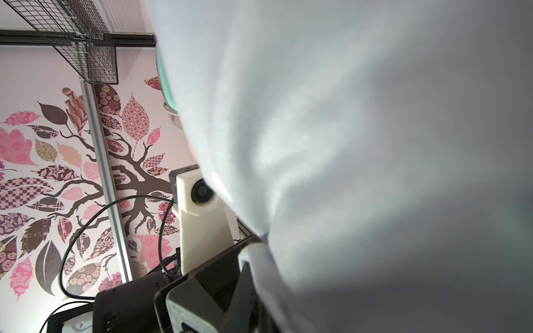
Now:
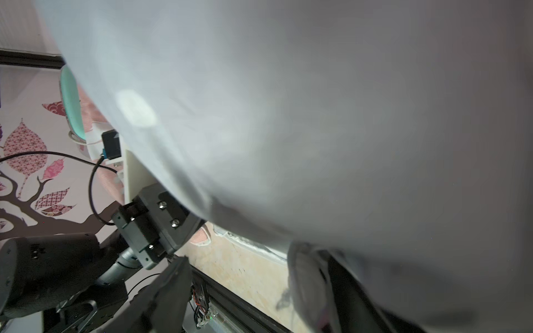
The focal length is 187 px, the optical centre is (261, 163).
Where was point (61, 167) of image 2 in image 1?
[158, 135]
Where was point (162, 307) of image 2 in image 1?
on the gripper
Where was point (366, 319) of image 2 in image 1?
on the gripper
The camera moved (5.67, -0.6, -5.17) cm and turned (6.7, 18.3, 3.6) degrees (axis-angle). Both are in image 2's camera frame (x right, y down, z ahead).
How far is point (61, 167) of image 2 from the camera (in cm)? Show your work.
Same point in image 1: (158, 135)
Lens distortion: small
With the camera's turn undone = (158, 135) rotated by (-6.7, -18.3, -3.6) degrees = (60, 163)
Parallax in y = 163 - 167 = -4 px, too small to triangulate
Depth ≈ 63.2 cm
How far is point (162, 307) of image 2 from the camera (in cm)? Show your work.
Same point in image 1: it moves with the camera, so can't triangulate
Depth ≈ 7.3 cm
